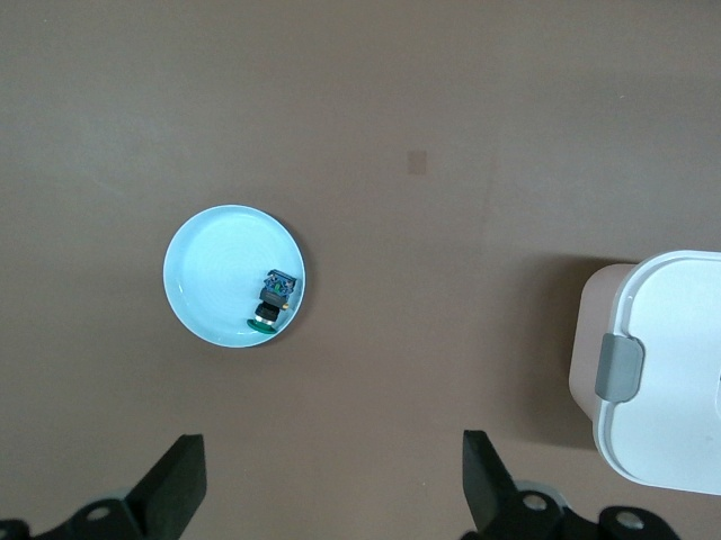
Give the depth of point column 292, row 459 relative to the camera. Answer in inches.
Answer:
23.8 in
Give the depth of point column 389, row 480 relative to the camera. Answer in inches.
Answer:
23.7 in
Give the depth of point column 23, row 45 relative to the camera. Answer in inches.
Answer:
22.1 in
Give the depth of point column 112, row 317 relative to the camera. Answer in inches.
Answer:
23.4 in
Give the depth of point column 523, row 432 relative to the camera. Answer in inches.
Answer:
23.0 in
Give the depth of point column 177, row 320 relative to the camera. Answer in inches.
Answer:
23.3 in
